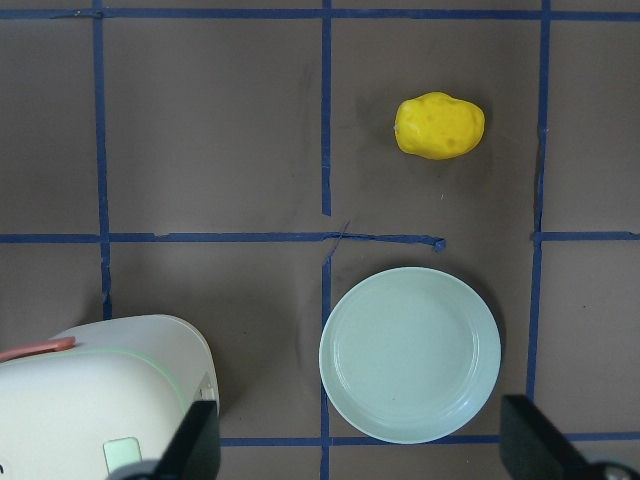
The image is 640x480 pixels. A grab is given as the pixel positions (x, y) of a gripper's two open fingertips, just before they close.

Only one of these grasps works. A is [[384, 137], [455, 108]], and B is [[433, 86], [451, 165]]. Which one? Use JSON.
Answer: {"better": "B", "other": "finger_hits_object"}

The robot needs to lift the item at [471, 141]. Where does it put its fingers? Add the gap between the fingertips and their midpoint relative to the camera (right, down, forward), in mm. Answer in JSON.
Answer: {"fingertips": [[423, 168], [448, 87]], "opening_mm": 87, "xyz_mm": [116, -114, 487]}

